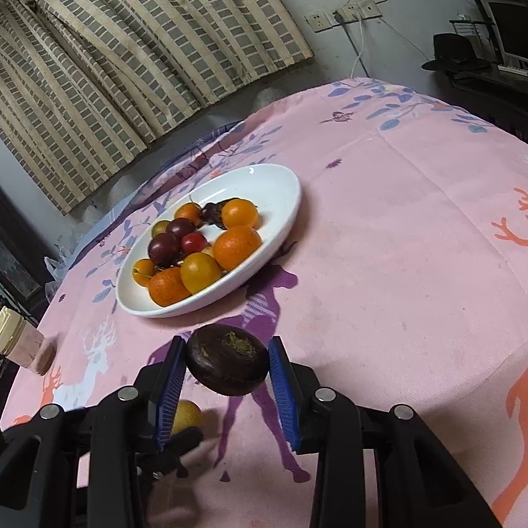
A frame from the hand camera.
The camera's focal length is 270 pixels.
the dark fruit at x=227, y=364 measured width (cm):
3.8
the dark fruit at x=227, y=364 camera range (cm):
10.7
